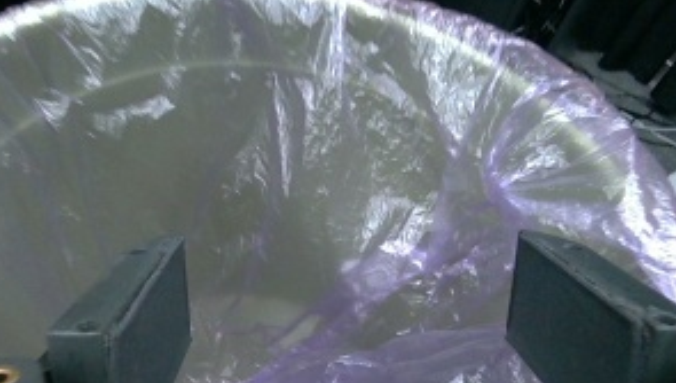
- Which lies at the greater depth: the surface at (97, 374) or the bag located at (303, 180)?
= bag located at (303, 180)
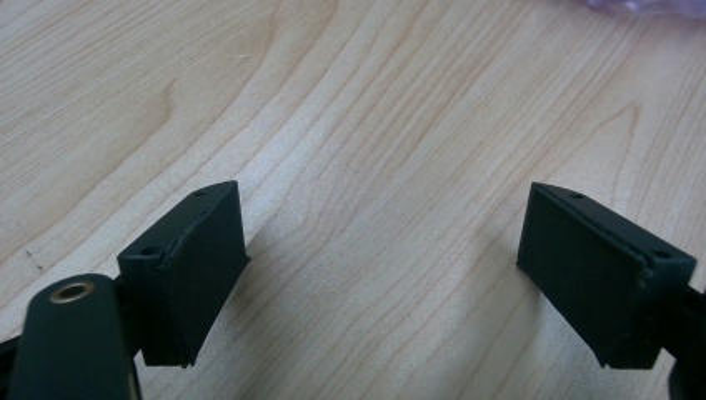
- Which lies at the greater depth: the surface at (581, 269) or the surface at (307, 179)?
= surface at (307, 179)
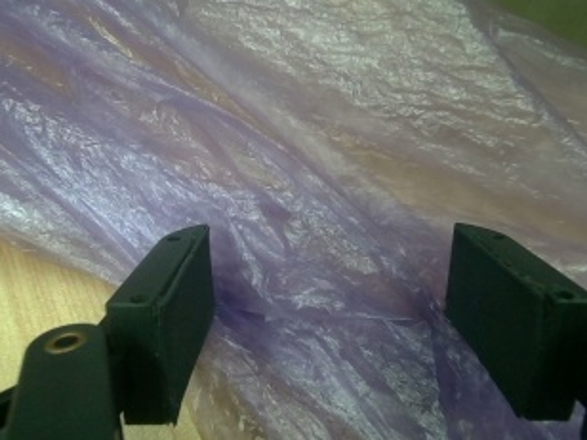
- Which lies at the greater depth: the surface at (574, 284) or the surface at (20, 277)?
= surface at (20, 277)
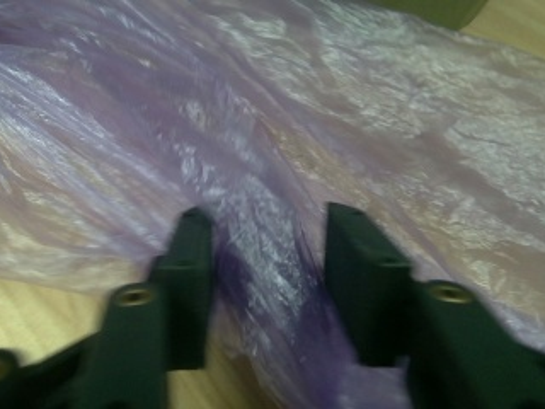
- Which lies at the greater depth: the bag located at (389, 128) or the surface at (445, 200)?
= bag located at (389, 128)
